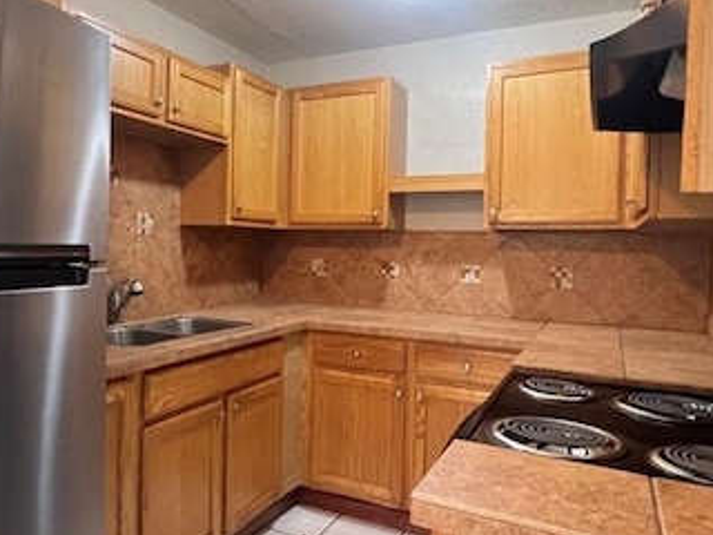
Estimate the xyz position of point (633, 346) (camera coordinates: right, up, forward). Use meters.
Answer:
(1.00, -0.29, 2.11)

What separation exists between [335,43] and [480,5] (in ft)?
2.63

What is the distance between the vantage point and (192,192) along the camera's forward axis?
2.60 metres

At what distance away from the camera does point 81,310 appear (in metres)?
1.08

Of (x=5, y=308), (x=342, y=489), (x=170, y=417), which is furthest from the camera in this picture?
(x=342, y=489)

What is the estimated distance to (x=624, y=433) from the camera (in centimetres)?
110

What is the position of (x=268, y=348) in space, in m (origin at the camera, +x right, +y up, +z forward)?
(-0.39, -0.34, 2.29)

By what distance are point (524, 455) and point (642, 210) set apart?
4.05 feet

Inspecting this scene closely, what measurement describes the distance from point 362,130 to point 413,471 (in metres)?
1.62

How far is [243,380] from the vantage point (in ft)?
7.00

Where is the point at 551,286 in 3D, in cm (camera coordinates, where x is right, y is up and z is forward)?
(91, -9, 272)

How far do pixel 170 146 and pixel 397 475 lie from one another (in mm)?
1840

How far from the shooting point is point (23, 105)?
0.94 meters

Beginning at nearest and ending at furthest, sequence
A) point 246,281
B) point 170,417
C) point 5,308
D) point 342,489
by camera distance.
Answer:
point 5,308, point 170,417, point 342,489, point 246,281

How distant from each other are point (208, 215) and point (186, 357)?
97cm

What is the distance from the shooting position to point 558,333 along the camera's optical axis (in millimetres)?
2390

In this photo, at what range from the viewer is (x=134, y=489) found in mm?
1625

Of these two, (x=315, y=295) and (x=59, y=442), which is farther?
(x=315, y=295)

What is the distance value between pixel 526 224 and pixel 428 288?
656 mm

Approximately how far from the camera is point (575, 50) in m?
2.61

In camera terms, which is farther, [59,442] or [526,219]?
[526,219]

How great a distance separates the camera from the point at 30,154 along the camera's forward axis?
0.96 m
